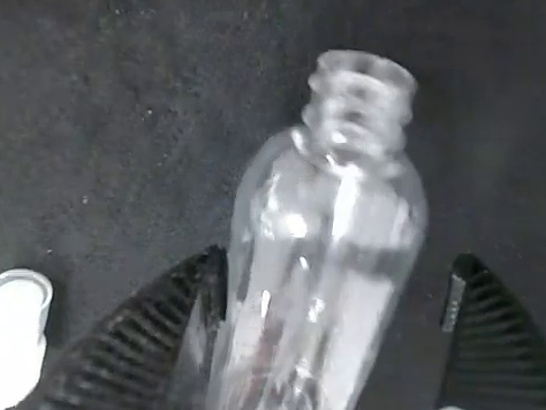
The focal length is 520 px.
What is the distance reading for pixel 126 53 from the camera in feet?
0.39

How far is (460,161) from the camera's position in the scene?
0.13 m

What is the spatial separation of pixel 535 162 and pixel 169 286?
0.09 metres

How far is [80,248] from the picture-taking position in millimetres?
155

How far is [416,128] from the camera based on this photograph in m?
0.12

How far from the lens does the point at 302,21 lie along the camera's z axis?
0.367 feet

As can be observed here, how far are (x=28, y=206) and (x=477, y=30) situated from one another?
124 millimetres

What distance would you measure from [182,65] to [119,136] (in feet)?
0.09

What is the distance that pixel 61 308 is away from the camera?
170mm

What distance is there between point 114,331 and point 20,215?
68 millimetres

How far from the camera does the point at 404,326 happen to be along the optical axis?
0.536 feet

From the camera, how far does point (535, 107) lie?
0.12 m

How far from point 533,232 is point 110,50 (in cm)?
11.6

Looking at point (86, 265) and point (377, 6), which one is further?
point (86, 265)

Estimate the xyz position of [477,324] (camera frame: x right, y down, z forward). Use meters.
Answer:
(0.039, 0.023, 0.102)

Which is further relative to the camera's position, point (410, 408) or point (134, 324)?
point (410, 408)

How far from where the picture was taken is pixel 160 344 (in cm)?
10.0

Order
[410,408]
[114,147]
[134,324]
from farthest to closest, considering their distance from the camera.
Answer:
[410,408], [114,147], [134,324]

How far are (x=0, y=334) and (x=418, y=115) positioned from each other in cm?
14.5

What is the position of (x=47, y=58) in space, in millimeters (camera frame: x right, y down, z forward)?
(-53, -34, 121)

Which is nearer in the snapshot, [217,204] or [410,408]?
[217,204]

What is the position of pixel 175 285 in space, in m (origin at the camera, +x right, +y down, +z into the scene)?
(-0.021, 0.018, 0.115)

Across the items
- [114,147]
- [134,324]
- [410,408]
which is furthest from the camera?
[410,408]
